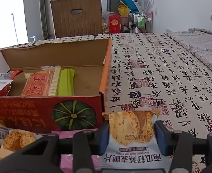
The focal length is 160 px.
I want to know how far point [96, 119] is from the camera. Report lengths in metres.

0.198 m

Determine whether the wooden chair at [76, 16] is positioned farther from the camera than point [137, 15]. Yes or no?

No

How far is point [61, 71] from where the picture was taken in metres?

0.337 m

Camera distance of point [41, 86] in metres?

0.290 m

